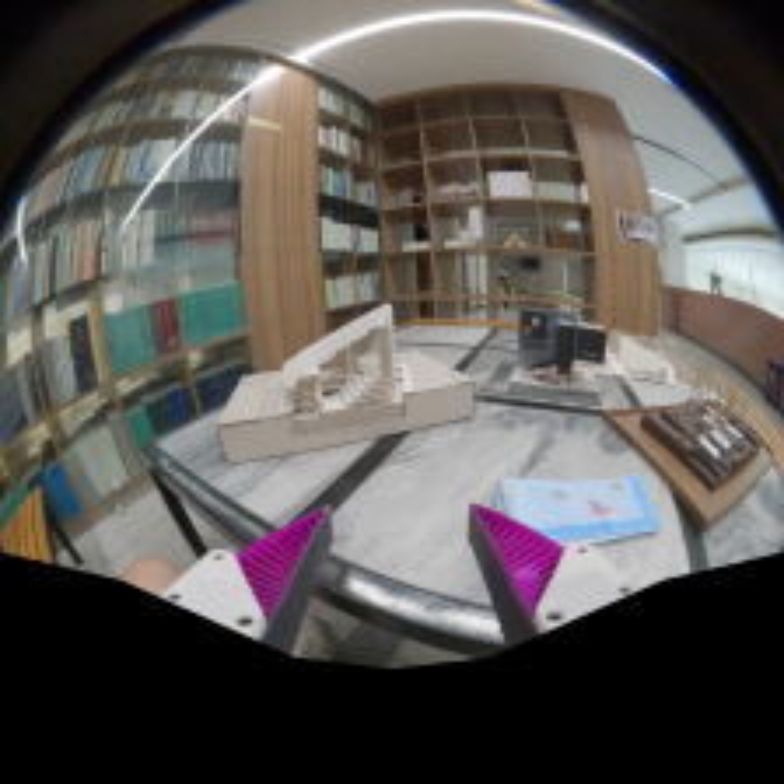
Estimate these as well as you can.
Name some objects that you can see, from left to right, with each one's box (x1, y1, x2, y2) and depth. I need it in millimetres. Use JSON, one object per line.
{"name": "book", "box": [126, 406, 154, 448], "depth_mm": 1084}
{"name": "book", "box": [154, 298, 182, 354], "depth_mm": 1169}
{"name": "white architectural model", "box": [220, 304, 476, 462], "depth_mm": 632}
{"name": "wooden bookcase", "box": [318, 80, 382, 329], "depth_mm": 2361}
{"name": "white box", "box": [486, 172, 532, 196], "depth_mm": 2387}
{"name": "book", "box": [497, 476, 658, 542], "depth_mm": 313}
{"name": "white architectural model", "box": [620, 332, 676, 382], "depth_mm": 948}

